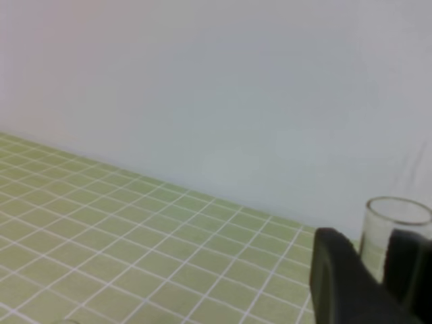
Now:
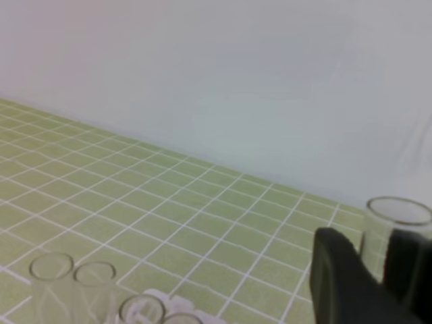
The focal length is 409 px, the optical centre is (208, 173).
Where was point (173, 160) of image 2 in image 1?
[175, 195]
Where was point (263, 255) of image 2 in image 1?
[262, 292]
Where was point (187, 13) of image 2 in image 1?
[186, 56]
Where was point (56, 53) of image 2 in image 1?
[61, 92]
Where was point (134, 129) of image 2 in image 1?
[137, 163]
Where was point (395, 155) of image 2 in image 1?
[389, 189]
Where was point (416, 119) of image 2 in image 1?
[407, 155]
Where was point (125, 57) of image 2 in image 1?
[128, 96]
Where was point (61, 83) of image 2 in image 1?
[66, 120]
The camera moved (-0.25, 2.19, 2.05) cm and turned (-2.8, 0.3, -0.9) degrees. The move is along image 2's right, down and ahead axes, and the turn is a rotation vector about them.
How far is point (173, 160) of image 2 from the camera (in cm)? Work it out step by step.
In image 1: (175, 195)
Lens distortion: small
Without the rotation = (175, 195) rotated by (2.8, -0.3, 0.9) degrees = (173, 174)
Parallax in y = 174 - 160 = 14 px
Pixels from centre = 174 - 173 = 1 px
Depth = (focal length × move down - pixels from centre × move ahead) / parallax = (409 × 2.19 - 1 × 2.05) / 14 = (895.71 - 2.05) / 14 = 893.66 / 14 = 63.8 cm
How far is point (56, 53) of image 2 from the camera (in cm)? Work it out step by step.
In image 1: (61, 92)
Lens distortion: small
Without the rotation = (61, 92) rotated by (2.8, -0.3, 0.9) degrees = (58, 68)
Parallax in y = 68 - 53 = 15 px
Pixels from centre = 68 - 173 = -105 px
Depth = (focal length × move down - pixels from centre × move ahead) / parallax = (409 × 2.19 - (-105) × 2.05) / 15 = (895.71 - (-215.25)) / 15 = 1110.96 / 15 = 74.1 cm
